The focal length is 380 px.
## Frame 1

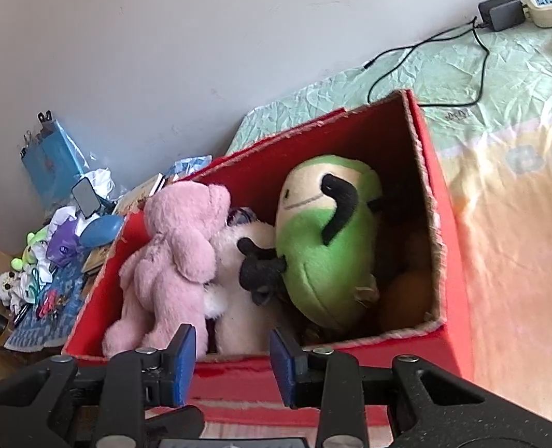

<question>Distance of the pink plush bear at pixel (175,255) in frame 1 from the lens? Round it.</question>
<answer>about 0.26 meters</answer>
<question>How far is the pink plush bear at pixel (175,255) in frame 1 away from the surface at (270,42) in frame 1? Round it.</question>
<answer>about 0.50 meters</answer>
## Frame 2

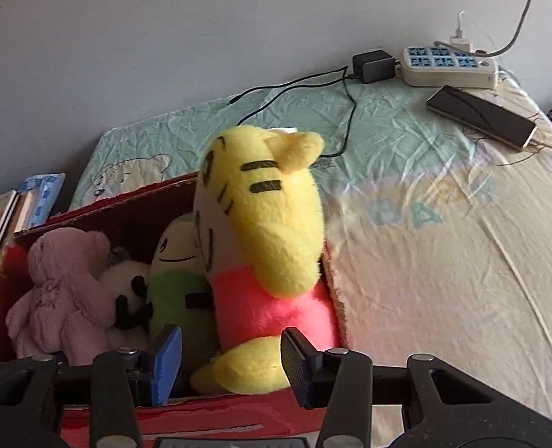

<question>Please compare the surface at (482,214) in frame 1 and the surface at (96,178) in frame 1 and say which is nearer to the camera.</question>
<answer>the surface at (482,214) in frame 1</answer>
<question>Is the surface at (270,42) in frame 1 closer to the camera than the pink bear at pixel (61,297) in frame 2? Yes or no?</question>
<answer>no</answer>
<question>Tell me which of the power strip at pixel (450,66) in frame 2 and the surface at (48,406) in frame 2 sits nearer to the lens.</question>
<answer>the surface at (48,406) in frame 2</answer>
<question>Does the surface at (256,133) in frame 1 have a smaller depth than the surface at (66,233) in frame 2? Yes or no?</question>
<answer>no</answer>
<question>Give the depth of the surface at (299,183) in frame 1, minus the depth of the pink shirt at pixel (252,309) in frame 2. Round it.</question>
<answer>0.05 meters</answer>
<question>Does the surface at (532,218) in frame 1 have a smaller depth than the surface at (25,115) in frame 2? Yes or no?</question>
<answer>yes</answer>
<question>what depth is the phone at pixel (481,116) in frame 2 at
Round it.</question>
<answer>about 0.48 meters</answer>
